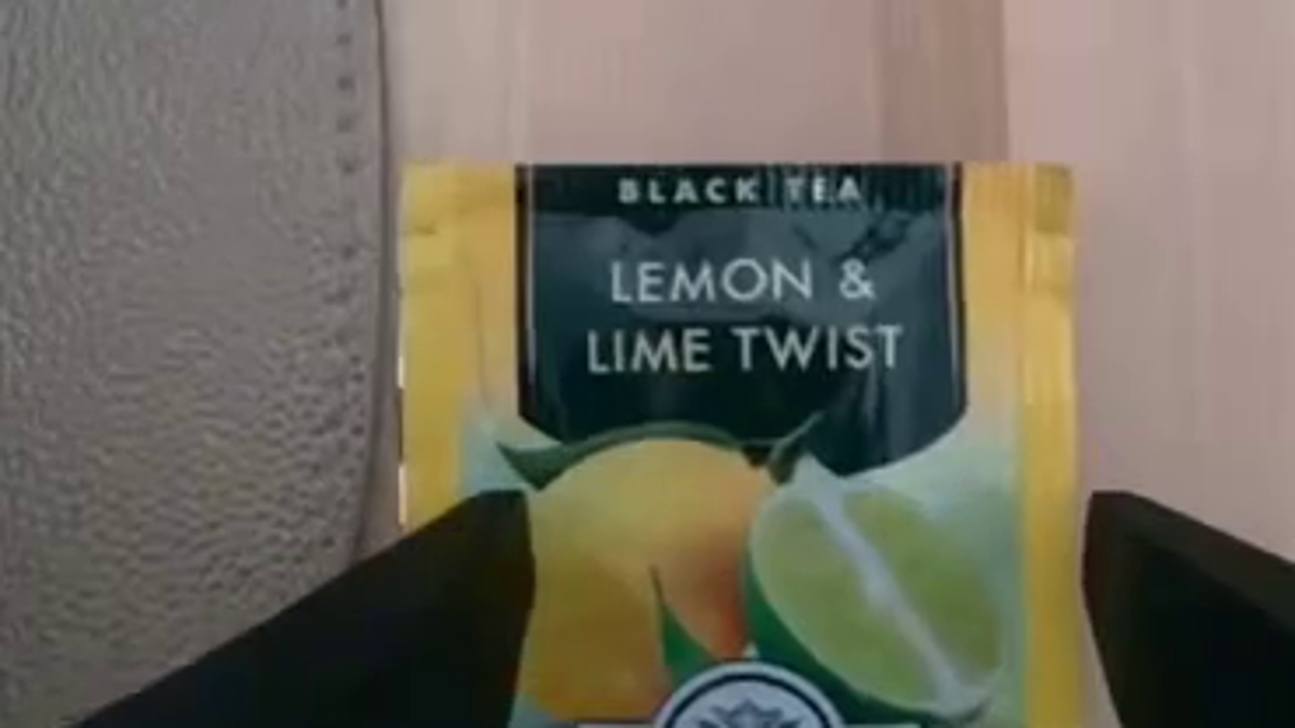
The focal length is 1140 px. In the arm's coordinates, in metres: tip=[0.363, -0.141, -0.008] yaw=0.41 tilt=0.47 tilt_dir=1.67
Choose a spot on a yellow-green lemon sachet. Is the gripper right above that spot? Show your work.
Yellow-green lemon sachet: at (747, 565)
Going straight down, the gripper lands at: (814, 550)
Offset right in the picture ≈ -0.008 m
Offset up in the picture ≈ 0.000 m
Picture right, in the arm's axes = (cos(yaw), sin(yaw)) = (cos(0.41), sin(0.41)) = (0.917, 0.399)
Picture up, in the arm's axes = (-sin(yaw), cos(yaw)) = (-0.399, 0.917)
Move = offset right × picture right + offset up × picture up = -0.008 × (0.917, 0.399) + 0.000 × (-0.399, 0.917) = (-0.007, -0.003) m
Target = tip + move = (0.363, -0.141) + (-0.007, -0.003) = (0.356, -0.144) m
Length of the move = √((-0.007)² + (-0.003)²) = 0.008 m
Lined up (within 0.02 m)? 0.008 < 0.02, so yes
